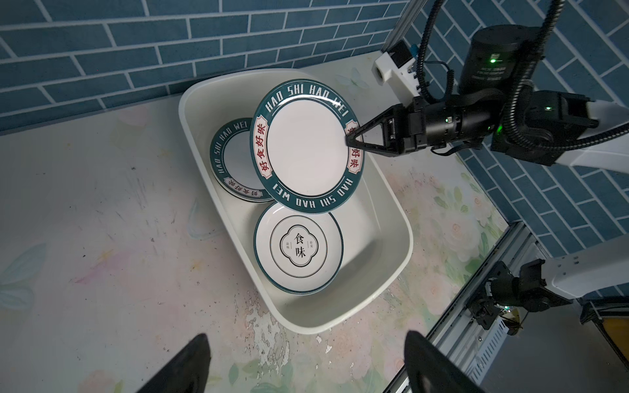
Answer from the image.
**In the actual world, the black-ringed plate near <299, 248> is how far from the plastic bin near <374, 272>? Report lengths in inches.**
approx. 6.4 inches

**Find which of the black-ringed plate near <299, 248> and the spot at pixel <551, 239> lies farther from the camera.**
the spot at pixel <551, 239>

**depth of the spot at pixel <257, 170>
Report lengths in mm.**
approx. 283 millimeters

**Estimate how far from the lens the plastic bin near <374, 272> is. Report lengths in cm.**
approx. 45.2 centimeters

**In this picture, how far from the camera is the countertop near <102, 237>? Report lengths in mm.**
approx. 359 millimeters

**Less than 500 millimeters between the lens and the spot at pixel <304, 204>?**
yes

